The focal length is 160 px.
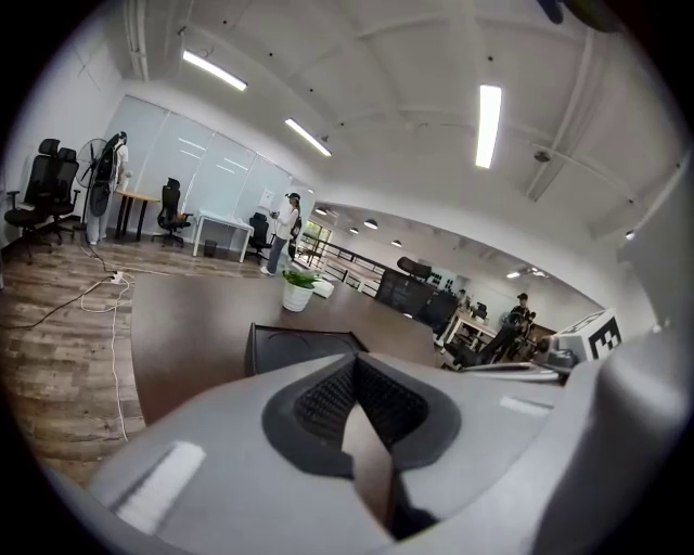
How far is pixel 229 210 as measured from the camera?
3.035 m

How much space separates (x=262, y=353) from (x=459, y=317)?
3.036 m

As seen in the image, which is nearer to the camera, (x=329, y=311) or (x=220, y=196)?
(x=329, y=311)

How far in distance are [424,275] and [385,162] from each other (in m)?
3.538

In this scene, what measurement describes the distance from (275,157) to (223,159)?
124.9 centimetres

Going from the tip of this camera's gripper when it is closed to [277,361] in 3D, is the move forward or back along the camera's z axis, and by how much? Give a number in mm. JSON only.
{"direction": "forward", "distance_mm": 116}

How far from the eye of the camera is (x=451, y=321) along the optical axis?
263.9 cm

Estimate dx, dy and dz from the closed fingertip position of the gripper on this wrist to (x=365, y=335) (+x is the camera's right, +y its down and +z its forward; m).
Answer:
(0.052, 0.174, 0.476)

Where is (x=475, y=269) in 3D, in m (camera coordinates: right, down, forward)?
(3.084, -0.126, 3.448)

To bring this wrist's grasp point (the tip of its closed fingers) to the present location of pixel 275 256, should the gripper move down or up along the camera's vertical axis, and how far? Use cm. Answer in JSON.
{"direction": "up", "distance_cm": 41.3}

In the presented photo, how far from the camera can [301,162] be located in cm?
385.4

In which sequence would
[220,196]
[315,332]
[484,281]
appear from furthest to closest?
[484,281] > [220,196] > [315,332]

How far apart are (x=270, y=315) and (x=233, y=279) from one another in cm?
26.6

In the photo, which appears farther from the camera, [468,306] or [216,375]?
[468,306]

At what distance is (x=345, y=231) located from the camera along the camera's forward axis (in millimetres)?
5525

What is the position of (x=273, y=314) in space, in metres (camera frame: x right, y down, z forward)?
(-0.233, 0.124, 0.468)

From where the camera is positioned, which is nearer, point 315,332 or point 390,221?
point 315,332

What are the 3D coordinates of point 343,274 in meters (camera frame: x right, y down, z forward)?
(-0.158, 0.007, 3.837)

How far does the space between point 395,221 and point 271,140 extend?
385.6 cm

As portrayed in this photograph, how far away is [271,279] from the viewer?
0.738 m

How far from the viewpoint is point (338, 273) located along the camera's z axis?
3982 millimetres

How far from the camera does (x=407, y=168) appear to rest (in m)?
3.258

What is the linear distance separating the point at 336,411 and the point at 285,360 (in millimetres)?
194

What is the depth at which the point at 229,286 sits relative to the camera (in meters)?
0.497

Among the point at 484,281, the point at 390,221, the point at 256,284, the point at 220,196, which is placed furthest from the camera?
the point at 390,221

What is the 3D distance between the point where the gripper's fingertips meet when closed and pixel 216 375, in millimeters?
276

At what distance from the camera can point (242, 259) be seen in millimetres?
3060
